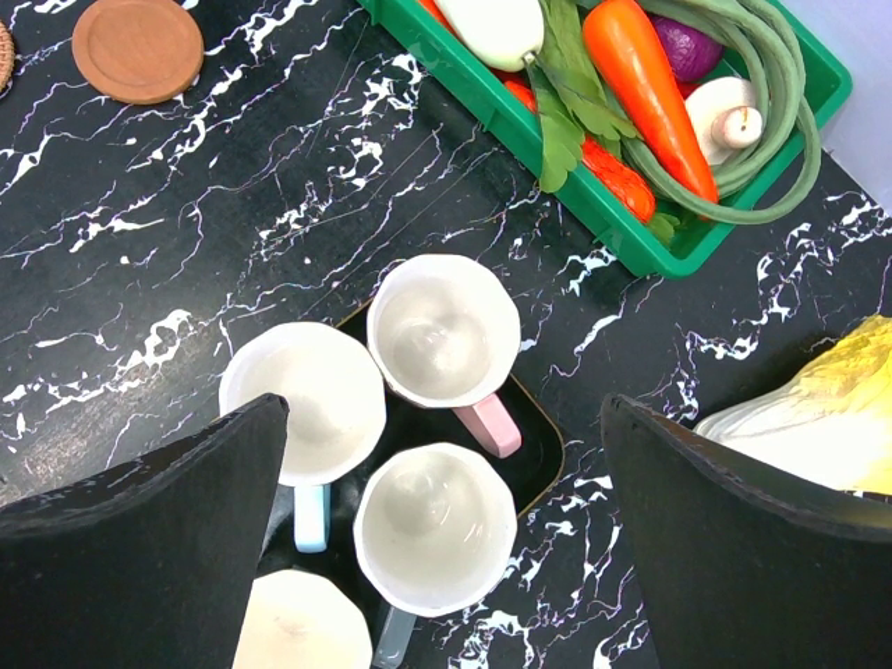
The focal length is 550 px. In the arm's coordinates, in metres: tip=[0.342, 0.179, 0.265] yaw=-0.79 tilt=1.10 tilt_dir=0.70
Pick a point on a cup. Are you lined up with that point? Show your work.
Cup: at (443, 321)
Spot straight below the gripper: (393, 444)
Offset right in the picture ≈ 0.022 m
Offset up in the picture ≈ 0.065 m
Picture right, in the arm's axes = (cos(yaw), sin(yaw)) = (cos(-0.79), sin(-0.79)) = (0.704, -0.710)
Picture up, in the arm's axes = (-sin(yaw), cos(yaw)) = (0.710, 0.704)
Move = offset right × picture right + offset up × picture up = 0.022 × (0.704, -0.710) + 0.065 × (0.710, 0.704) = (0.062, 0.030) m
New position = tip + move = (0.342, 0.179) + (0.062, 0.030) = (0.404, 0.209) m
Distance to move = √(0.062² + 0.030²) = 0.069 m
Lined up (within 0.02 m)? 0.069 ≥ 0.02, so no
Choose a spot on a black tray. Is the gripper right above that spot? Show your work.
Black tray: at (531, 470)
Spot straight below the gripper: (393, 444)
Offset right in the picture ≈ 0.101 m
Offset up in the picture ≈ -0.019 m
Picture right, in the arm's axes = (cos(yaw), sin(yaw)) = (cos(-0.79), sin(-0.79)) = (0.704, -0.710)
Picture up, in the arm's axes = (-sin(yaw), cos(yaw)) = (0.710, 0.704)
Move = offset right × picture right + offset up × picture up = 0.101 × (0.704, -0.710) + (-0.019) × (0.710, 0.704) = (0.058, -0.085) m
New position = tip + move = (0.342, 0.179) + (0.058, -0.085) = (0.400, 0.094) m
Distance to move = √(0.058² + (-0.085)²) = 0.103 m
Lined up (within 0.02 m)? 0.103 ≥ 0.02, so no
